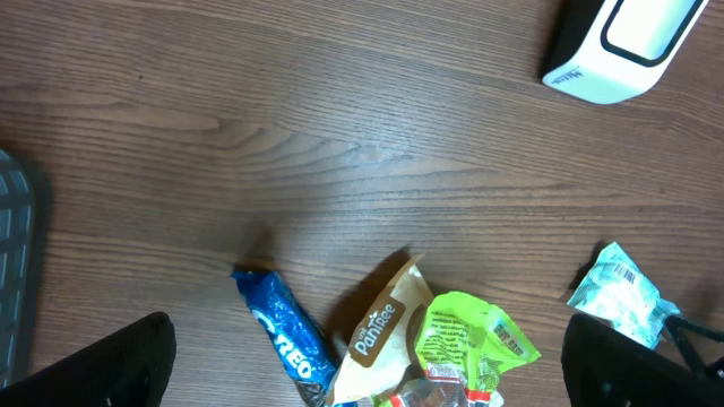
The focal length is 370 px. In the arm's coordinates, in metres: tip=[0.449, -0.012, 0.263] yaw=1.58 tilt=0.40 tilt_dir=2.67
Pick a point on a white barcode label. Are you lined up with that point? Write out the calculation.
White barcode label: pixel (622, 270)
Spot straight below the gripper: (309, 211)
Error right in the image ≈ 0.346 m
Error up in the image ≈ -0.069 m
Image right, in the arm's axes = (cos(yaw), sin(yaw)) = (cos(1.58), sin(1.58)) = (-0.009, 1.000)
Image up, in the arm's axes = (-sin(yaw), cos(yaw)) = (-1.000, -0.009)
Move = error right × image right + error up × image up = 0.346 × (-0.009, 1.000) + (-0.069) × (-1.000, -0.009) = (0.066, 0.347) m
New position = tip + move = (0.449, -0.012) + (0.066, 0.347) = (0.515, 0.335) m
Length of the move = √(0.066² + 0.347²) = 0.353 m
Lined up (within 0.02 m)? 0.353 ≥ 0.02, so no
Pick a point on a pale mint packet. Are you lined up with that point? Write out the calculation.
Pale mint packet: pixel (617, 295)
Spot straight below the gripper: (309, 211)
Error right in the image ≈ 0.335 m
Error up in the image ≈ -0.095 m
Image right, in the arm's axes = (cos(yaw), sin(yaw)) = (cos(1.58), sin(1.58)) = (-0.009, 1.000)
Image up, in the arm's axes = (-sin(yaw), cos(yaw)) = (-1.000, -0.009)
Move = error right × image right + error up × image up = 0.335 × (-0.009, 1.000) + (-0.095) × (-1.000, -0.009) = (0.092, 0.336) m
New position = tip + move = (0.449, -0.012) + (0.092, 0.336) = (0.541, 0.324) m
Length of the move = √(0.092² + 0.336²) = 0.348 m
Lined up (within 0.02 m)? 0.348 ≥ 0.02, so no
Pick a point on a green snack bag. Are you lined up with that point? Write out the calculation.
Green snack bag: pixel (471, 343)
Spot straight below the gripper: (309, 211)
Error right in the image ≈ 0.130 m
Error up in the image ≈ -0.104 m
Image right, in the arm's axes = (cos(yaw), sin(yaw)) = (cos(1.58), sin(1.58)) = (-0.009, 1.000)
Image up, in the arm's axes = (-sin(yaw), cos(yaw)) = (-1.000, -0.009)
Move = error right × image right + error up × image up = 0.130 × (-0.009, 1.000) + (-0.104) × (-1.000, -0.009) = (0.103, 0.131) m
New position = tip + move = (0.449, -0.012) + (0.103, 0.131) = (0.552, 0.119) m
Length of the move = √(0.103² + 0.131²) = 0.167 m
Lined up (within 0.02 m)? 0.167 ≥ 0.02, so no
